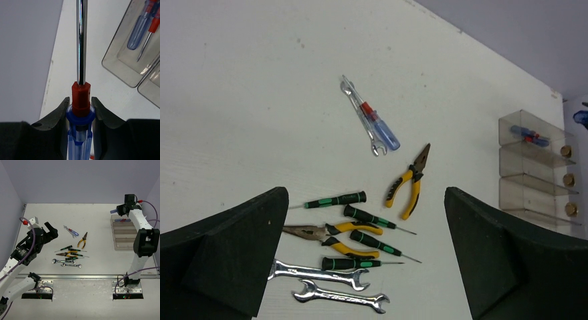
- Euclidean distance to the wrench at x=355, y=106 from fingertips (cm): 34
